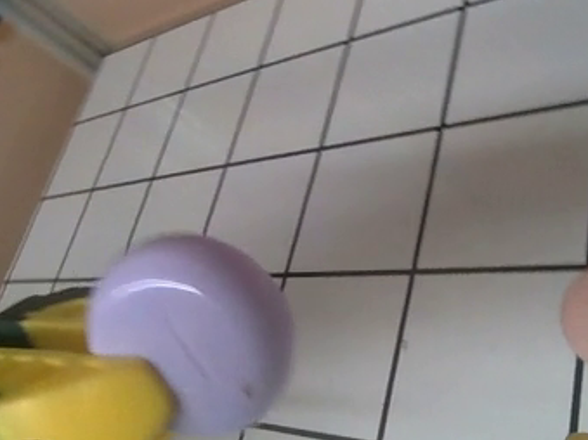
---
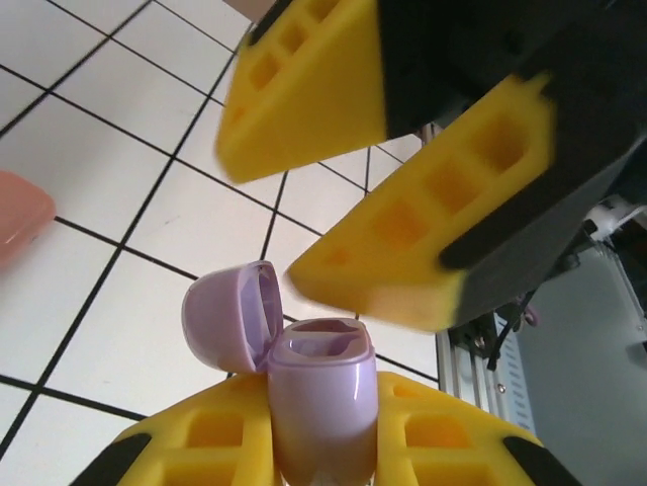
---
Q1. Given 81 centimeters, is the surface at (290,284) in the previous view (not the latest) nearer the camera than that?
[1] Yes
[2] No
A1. 1

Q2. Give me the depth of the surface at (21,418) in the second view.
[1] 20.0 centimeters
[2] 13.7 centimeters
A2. 1

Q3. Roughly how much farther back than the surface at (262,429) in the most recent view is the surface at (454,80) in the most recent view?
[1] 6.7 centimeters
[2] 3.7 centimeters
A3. 1

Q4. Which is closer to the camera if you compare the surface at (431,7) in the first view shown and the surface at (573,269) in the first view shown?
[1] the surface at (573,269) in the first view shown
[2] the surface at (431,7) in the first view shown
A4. 1

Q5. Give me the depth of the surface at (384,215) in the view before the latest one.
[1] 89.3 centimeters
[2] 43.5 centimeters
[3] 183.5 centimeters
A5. 2

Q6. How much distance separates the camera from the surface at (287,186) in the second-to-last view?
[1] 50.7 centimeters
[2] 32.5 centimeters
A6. 1

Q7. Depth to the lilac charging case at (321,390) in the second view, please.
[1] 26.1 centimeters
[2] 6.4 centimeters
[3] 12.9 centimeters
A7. 2

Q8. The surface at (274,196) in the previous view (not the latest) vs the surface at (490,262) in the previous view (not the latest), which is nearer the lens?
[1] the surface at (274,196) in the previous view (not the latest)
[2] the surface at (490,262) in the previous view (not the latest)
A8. 2

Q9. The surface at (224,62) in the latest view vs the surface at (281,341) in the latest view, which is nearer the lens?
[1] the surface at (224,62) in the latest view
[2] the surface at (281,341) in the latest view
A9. 2

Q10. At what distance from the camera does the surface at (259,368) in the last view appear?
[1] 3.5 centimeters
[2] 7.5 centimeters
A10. 2

